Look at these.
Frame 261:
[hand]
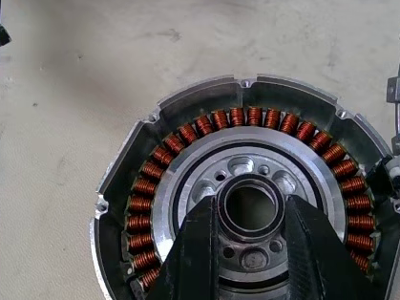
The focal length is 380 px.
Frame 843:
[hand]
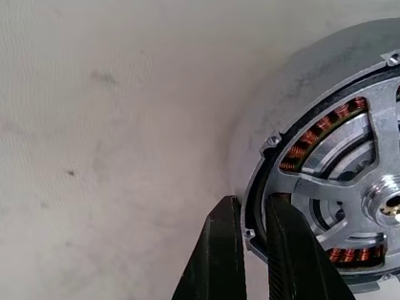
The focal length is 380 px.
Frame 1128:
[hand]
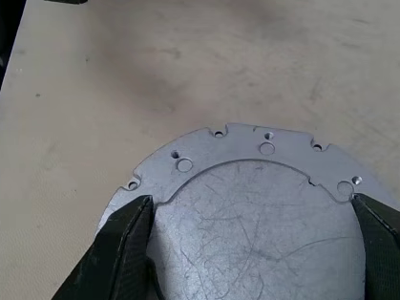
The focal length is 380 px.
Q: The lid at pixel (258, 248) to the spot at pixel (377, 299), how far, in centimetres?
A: Just about 2.9 cm.
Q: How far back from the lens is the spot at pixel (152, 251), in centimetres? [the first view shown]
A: About 10.9 cm.
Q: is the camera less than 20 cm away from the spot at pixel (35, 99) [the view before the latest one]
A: yes
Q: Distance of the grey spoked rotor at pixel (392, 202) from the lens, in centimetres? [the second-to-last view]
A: Estimated at 9.9 cm.
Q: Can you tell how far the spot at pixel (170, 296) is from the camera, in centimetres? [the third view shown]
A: It's about 9.1 cm away.
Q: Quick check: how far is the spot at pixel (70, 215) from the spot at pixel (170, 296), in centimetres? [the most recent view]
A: Somewhere around 6.6 cm.
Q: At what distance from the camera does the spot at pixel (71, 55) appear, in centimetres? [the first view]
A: About 18.4 cm.
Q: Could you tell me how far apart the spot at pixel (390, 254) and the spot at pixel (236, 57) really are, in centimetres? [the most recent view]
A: I'd say 12.8 cm.
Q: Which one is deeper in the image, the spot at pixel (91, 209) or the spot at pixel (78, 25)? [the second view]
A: The spot at pixel (91, 209), it's more distant.
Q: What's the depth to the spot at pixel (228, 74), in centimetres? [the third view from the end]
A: The depth is 16.8 cm.
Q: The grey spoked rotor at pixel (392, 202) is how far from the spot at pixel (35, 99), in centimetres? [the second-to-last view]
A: Roughly 10.7 cm in a straight line.
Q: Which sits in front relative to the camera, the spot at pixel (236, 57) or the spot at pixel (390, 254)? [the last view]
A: The spot at pixel (390, 254) is in front.
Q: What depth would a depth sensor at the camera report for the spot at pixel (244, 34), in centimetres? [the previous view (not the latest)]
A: Approximately 12.4 cm.
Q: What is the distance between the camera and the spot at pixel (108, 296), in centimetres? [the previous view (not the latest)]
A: Maybe 14.9 cm.
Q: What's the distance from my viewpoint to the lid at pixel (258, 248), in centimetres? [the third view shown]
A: 9.6 cm.
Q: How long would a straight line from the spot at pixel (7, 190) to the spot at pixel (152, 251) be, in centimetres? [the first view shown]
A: Roughly 8.0 cm in a straight line.
